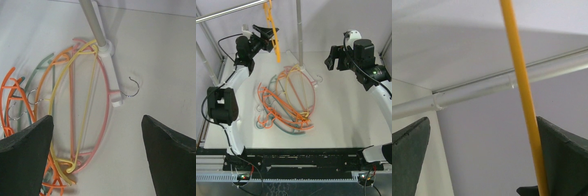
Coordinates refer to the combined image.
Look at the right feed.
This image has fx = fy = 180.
L/R of the rail located at 472,91 w.r.t. gripper	Left
